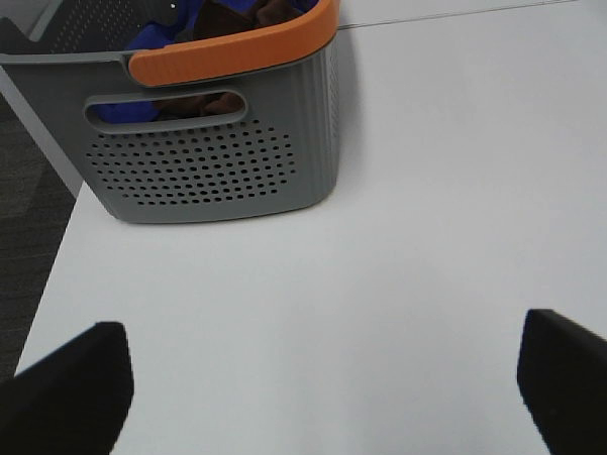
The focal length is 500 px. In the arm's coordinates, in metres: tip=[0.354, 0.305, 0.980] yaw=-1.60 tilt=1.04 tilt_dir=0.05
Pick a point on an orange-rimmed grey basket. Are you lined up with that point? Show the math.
Orange-rimmed grey basket: pixel (217, 165)
Going straight down, the gripper lands: below the picture
Gap right in the picture ≈ -0.106 m
Gap up in the picture ≈ 0.248 m
Picture right, in the arm's axes = (cos(yaw), sin(yaw)) = (cos(-1.60), sin(-1.60)) = (-0.029, -1.000)
Picture up, in the arm's axes = (-sin(yaw), cos(yaw)) = (1.000, -0.029)
Move = gap right × picture right + gap up × picture up = -0.106 × (-0.029, -1.000) + 0.248 × (1.000, -0.029) = (0.251, 0.099) m
Target = tip + move = (0.354, 0.305) + (0.251, 0.099) = (0.605, 0.404) m
Distance to move = √(0.251² + 0.099²) = 0.270 m
Lined up (within 0.02 m)? 0.270 ≥ 0.02, so no
